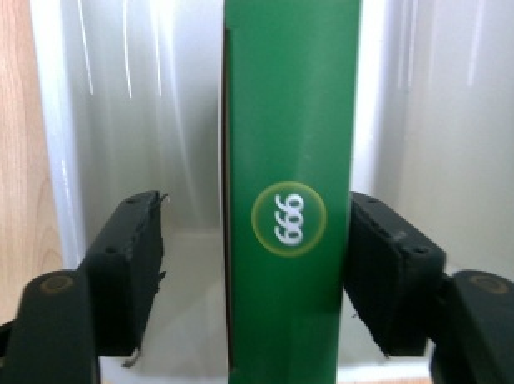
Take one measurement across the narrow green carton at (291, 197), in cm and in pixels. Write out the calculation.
True size ≈ 2.7 cm
Endpoints: (225, 196), (348, 199)
Apparent size = √((348 - 225)² + (199 - 196)²) = 123 px
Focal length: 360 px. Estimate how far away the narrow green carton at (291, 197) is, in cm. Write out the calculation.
Depth = focal length × true size / apparent size = 360 × 2.7 / 123 = 7.9 cm
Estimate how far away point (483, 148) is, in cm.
22.5
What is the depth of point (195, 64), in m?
0.206
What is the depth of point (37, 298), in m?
0.063
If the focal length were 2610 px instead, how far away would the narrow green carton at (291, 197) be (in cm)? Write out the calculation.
Depth = focal length × true size / apparent size = 2610 × 2.7 / 123 = 57.3 cm
